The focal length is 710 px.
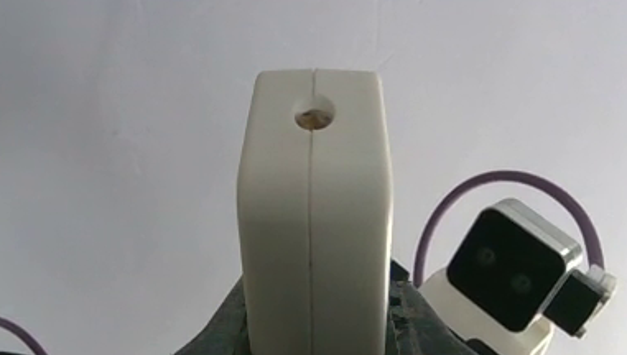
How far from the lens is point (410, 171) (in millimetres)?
776

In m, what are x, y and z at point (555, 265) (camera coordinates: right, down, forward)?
(0.096, 0.035, 0.276)

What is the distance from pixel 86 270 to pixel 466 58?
45.4cm

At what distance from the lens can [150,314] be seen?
777 mm

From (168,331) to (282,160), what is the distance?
28.88 inches

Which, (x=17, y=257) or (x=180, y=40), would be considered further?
(x=17, y=257)

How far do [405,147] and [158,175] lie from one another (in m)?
0.260

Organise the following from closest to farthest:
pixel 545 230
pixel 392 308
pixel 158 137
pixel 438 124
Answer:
1. pixel 392 308
2. pixel 545 230
3. pixel 158 137
4. pixel 438 124

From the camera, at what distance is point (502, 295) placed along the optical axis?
0.286 metres

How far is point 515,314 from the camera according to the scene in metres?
0.285

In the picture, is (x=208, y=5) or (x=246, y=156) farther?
(x=208, y=5)

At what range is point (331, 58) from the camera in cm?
71.8

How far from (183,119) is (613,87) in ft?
1.547

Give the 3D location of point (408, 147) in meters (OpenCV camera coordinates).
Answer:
(0.104, -0.032, 0.765)

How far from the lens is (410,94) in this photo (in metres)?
0.745

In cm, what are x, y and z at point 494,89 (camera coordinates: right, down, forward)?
(19.5, -9.4, 76.0)

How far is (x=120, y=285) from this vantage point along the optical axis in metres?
0.759

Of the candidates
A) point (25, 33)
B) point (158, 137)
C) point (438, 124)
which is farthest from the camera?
point (438, 124)

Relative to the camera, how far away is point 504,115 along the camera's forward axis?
0.773m

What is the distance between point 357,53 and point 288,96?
62.8 centimetres

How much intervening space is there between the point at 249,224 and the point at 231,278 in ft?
2.301

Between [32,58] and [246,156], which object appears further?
[32,58]

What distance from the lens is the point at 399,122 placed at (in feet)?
2.471
